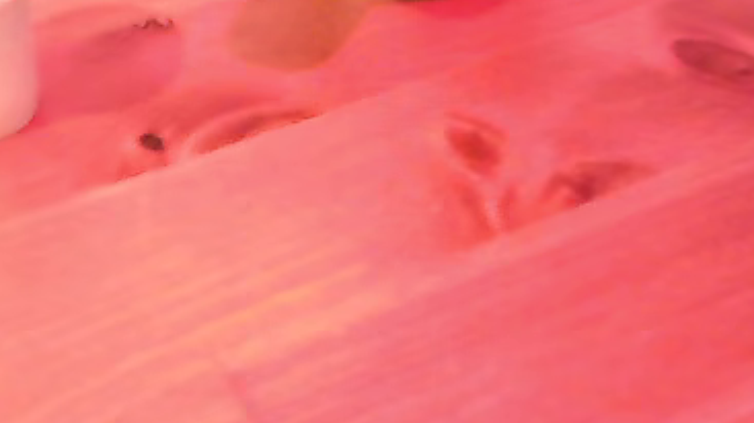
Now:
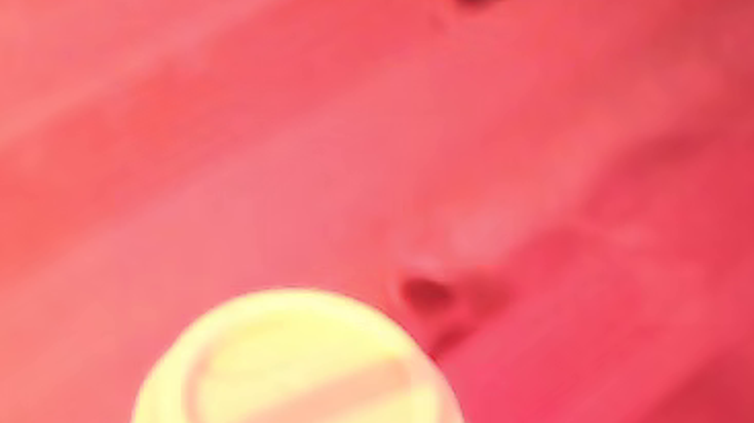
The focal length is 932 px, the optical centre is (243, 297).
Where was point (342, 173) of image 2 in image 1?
out of view
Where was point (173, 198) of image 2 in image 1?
out of view
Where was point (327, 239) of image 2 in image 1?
out of view
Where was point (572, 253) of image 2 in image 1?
out of view
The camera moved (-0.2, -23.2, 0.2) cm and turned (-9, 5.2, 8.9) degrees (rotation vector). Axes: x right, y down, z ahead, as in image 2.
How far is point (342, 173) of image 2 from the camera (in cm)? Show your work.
In image 1: out of view, so can't triangulate
Depth by eye ≈ 29.9 cm
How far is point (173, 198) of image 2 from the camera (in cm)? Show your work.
In image 1: out of view, so can't triangulate
Depth by eye ≈ 29.3 cm
